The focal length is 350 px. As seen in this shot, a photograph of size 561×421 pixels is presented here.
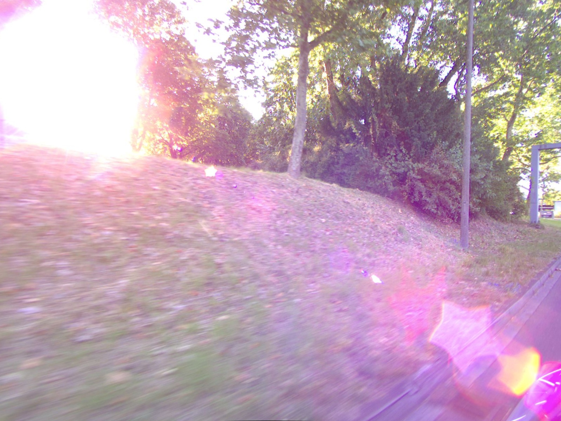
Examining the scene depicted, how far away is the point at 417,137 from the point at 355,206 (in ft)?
16.2

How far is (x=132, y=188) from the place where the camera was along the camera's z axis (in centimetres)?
666

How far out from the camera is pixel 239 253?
588 cm

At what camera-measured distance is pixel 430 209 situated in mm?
13859

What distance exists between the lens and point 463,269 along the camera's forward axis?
7261 mm

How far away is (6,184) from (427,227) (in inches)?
459

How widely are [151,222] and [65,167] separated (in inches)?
90.1

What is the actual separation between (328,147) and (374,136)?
217cm

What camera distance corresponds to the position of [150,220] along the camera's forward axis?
5.89 metres

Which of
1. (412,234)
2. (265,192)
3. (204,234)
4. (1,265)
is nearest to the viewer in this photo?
(1,265)

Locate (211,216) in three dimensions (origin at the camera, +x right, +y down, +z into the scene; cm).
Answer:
(-137, 11, 692)

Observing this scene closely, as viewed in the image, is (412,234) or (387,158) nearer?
(412,234)

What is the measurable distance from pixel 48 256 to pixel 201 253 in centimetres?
200

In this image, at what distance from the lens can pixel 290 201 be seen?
914 centimetres

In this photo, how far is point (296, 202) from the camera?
9200 mm

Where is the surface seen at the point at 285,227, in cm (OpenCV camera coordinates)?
(10, 36, 765)

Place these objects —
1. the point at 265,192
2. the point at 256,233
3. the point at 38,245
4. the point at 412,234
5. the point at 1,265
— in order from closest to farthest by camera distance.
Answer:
the point at 1,265 → the point at 38,245 → the point at 256,233 → the point at 265,192 → the point at 412,234

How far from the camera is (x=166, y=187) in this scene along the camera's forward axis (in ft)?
24.2

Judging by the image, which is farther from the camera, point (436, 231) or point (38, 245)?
point (436, 231)

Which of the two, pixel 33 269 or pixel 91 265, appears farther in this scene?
pixel 91 265

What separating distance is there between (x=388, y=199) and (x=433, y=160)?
2453 millimetres

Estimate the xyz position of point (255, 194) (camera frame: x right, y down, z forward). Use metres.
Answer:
(-0.65, -0.39, 8.90)

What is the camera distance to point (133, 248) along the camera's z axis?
4962mm
